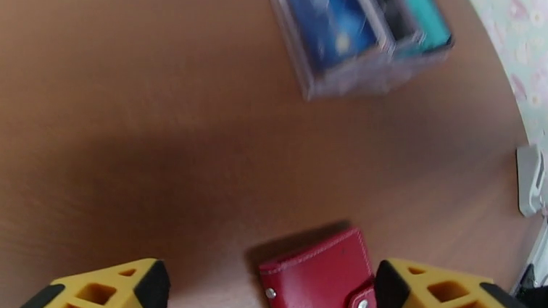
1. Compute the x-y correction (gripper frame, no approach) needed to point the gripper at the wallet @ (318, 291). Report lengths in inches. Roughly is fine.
right by 1 in, down by 3 in
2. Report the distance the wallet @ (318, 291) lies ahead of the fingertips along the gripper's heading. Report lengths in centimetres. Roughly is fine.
around 4 cm
